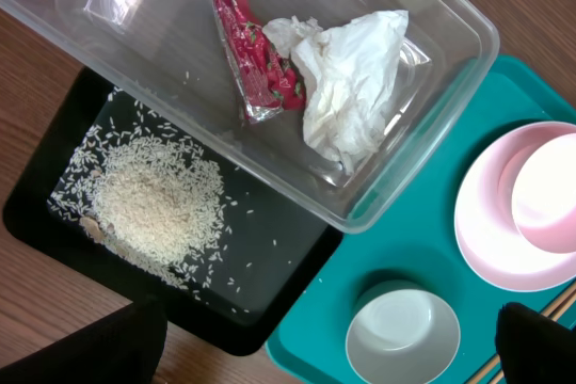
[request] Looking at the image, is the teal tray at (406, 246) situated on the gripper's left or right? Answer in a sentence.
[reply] To line up with the teal tray at (406, 246), the gripper must shift right.
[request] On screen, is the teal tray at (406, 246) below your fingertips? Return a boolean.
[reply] False.
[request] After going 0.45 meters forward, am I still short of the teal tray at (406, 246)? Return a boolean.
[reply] False
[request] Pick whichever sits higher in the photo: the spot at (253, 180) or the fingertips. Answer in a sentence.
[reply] In the photo, the spot at (253, 180) appears higher than the fingertips.
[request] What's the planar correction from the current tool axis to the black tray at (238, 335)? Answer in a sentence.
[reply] To face the black tray at (238, 335) head-on, the hand should translate 0.105 meters to the left and 0.238 meters down.
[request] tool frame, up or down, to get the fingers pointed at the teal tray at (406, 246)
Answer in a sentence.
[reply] In the gripper frame, the vertical direction toward the teal tray at (406, 246) is down.
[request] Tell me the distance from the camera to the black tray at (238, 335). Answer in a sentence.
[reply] The black tray at (238, 335) sits 0.383 meters from the camera.
